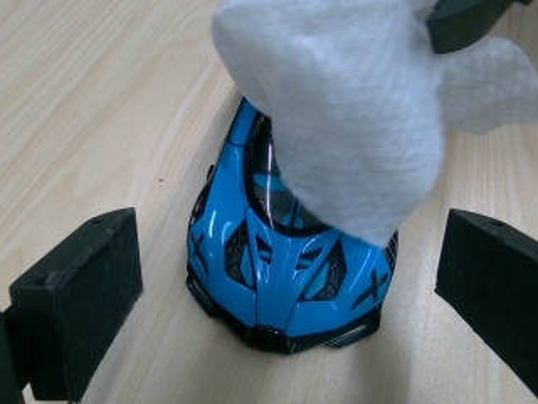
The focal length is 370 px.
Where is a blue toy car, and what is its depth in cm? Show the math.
Location: (293, 281)
Edge pixels: (206, 187), (367, 334)
Size in the image = √((367 - 206)² + (334 - 187)²) = 218 px
True size ≈ 7.2 cm
Distance from the camera = focal length × true size / size in the image = 370 × 7.2 / 218 = 12.2 cm
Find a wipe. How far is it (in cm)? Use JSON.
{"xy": [335, 68], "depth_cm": 8.8}
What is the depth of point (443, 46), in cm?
9.1
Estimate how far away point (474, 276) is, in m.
0.083
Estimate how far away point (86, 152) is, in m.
0.167
